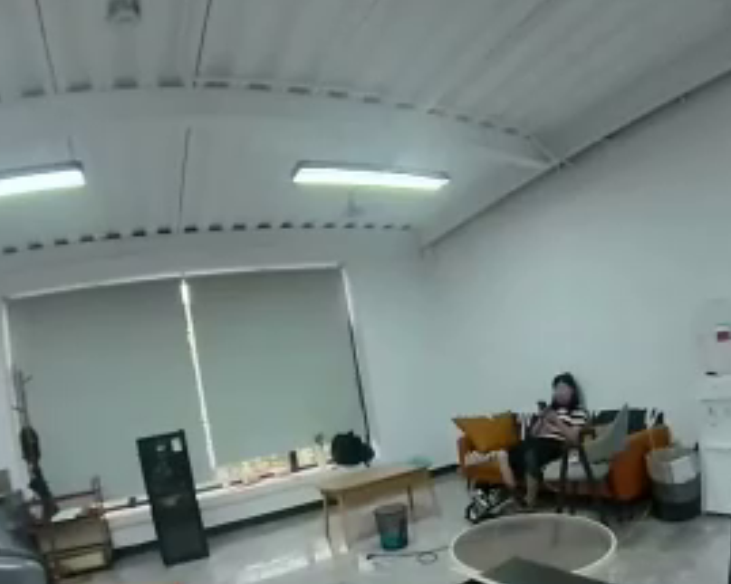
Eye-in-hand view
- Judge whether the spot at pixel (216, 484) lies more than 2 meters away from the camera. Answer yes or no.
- Yes.
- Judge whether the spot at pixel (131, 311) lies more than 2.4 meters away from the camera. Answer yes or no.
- Yes.
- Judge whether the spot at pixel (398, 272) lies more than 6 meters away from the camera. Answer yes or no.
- No.
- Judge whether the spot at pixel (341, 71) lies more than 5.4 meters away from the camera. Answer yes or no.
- No.
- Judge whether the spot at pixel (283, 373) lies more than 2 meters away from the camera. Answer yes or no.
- Yes.
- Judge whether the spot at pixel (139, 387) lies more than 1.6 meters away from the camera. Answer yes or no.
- Yes.
